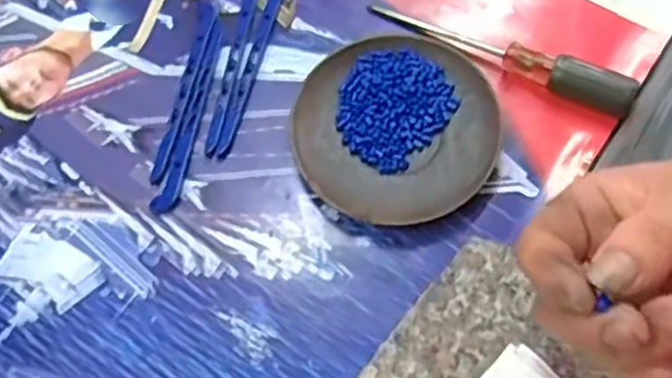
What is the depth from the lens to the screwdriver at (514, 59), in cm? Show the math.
Edge pixels: (373, 4), (631, 104)
Real span across the line of sight ≈ 16.4 cm
Span in pixels = √((631 - 373)² + (104 - 4)²) = 277 px
Focal length ≈ 690 px
Distance = focal length × real span / span in pixels = 690 × 16.4 / 277 = 40.9 cm
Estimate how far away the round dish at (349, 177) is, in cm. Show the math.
Edge pixels: (289, 127), (502, 126)
Real span across the line of sight ≈ 12.1 cm
Span in pixels = √((502 - 289)² + (127 - 126)²) = 213 px
Distance = focal length × real span / span in pixels = 690 × 12.1 / 213 = 39.2 cm
